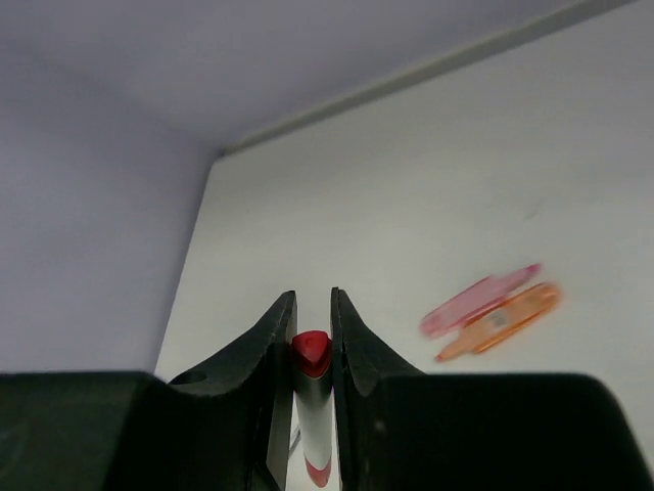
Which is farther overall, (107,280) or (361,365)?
(107,280)

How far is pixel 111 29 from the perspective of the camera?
0.569m

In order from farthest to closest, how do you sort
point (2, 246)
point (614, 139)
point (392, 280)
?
point (2, 246) → point (392, 280) → point (614, 139)

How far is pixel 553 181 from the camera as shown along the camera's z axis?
0.345 m

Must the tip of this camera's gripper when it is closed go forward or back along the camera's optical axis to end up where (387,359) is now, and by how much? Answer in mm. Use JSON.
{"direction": "back", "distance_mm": 64}

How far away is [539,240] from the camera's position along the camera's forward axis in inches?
13.28

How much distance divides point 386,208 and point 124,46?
1.555 ft

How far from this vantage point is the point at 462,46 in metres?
0.482

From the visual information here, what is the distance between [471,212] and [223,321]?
0.412 m

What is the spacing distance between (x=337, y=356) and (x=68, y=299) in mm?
736

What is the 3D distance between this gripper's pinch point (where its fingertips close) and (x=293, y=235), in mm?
427

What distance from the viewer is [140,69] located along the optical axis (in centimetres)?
64.7

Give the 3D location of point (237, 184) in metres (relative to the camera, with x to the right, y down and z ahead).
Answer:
(-0.167, -0.116, 0.737)

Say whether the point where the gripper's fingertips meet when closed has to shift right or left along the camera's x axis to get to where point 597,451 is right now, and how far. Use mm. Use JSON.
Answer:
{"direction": "right", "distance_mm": 25}

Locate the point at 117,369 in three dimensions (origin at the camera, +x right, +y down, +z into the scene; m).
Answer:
(-0.383, 0.219, 0.723)

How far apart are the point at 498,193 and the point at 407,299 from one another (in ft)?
0.438

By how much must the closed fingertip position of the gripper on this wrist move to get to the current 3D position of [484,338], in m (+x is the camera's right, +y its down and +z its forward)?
(0.134, 0.054, 0.182)

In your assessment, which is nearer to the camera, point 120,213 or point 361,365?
point 361,365

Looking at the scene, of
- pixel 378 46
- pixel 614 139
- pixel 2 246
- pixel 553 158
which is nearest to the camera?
pixel 614 139

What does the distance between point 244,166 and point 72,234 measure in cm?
31.7

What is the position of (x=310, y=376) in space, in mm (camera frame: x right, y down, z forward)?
(-5, 37, 116)

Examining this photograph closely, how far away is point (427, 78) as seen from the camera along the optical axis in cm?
50.9

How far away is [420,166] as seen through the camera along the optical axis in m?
0.453

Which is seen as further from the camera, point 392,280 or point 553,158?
point 392,280

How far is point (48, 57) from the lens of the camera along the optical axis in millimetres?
660

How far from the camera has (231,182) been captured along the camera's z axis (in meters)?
0.759

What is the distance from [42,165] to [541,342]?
0.754 metres
